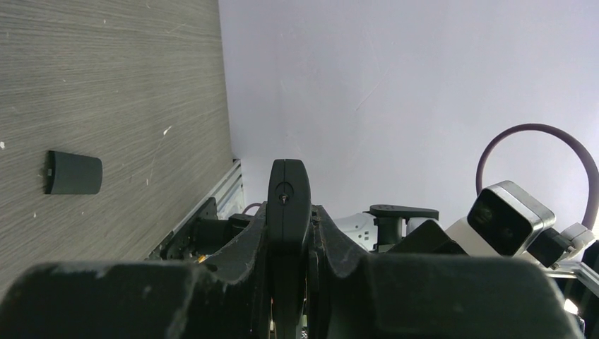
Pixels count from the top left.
Query: What is the depth value of the small dark battery lid near (73, 171)? [inches]
Result: roughly 11 inches
Query: What length does the small dark battery lid near (73, 171) have? [inches]
Result: roughly 2 inches
Query: Tell me if the small dark battery lid near (73, 171) is wider than 0.75 inches.
Result: yes
